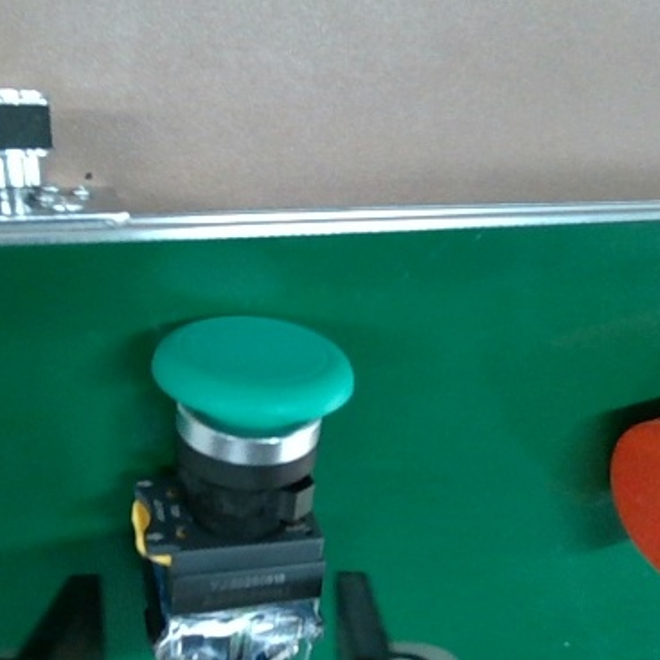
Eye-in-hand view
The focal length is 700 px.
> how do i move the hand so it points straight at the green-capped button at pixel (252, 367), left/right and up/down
Roughly 1 cm right and 6 cm up.
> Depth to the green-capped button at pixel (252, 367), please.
The camera is 14 cm from the green-capped button at pixel (252, 367).
